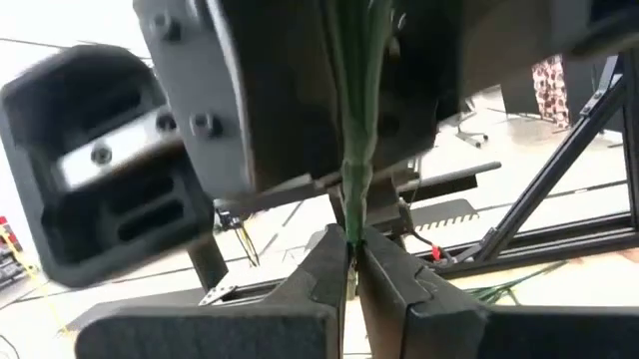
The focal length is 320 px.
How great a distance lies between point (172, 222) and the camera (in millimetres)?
95

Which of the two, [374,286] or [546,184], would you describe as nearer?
[374,286]

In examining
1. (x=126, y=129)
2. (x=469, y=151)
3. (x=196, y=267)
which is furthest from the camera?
(x=196, y=267)

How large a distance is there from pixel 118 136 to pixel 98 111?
0.57 inches

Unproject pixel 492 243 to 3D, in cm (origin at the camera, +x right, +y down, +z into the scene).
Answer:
(25.6, 9.2, 48.3)

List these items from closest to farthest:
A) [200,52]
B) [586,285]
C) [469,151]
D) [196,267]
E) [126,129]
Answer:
[200,52] → [126,129] → [586,285] → [469,151] → [196,267]

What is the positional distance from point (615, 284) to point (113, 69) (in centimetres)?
53.7

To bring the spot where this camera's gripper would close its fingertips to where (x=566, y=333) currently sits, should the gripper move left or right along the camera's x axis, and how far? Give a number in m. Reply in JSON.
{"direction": "right", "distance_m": 0.017}

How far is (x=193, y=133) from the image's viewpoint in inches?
2.74

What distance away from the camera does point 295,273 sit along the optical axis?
2.82 inches

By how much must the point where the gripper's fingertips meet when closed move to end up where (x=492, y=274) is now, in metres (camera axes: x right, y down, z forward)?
(0.243, 0.118, 0.367)

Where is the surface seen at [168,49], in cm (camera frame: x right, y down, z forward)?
(-3.3, -2.8, 6.8)

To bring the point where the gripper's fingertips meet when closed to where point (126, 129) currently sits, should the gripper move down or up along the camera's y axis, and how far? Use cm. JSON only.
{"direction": "up", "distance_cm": 3.4}

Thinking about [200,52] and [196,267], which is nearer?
[200,52]

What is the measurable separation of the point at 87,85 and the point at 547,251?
1.838ft

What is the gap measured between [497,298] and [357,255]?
423 millimetres

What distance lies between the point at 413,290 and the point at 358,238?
3.2 centimetres

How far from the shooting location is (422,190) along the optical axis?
82.5 centimetres

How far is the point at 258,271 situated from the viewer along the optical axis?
0.716 meters

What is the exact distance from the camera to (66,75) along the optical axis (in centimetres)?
8.7

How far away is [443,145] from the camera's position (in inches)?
44.35

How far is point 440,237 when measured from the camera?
61.6 centimetres

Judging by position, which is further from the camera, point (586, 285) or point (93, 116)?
point (586, 285)

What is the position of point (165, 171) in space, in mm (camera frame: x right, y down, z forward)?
(-46, -3, 94)

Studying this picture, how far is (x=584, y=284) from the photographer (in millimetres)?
405

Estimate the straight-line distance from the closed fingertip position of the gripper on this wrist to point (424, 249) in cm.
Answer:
48.8
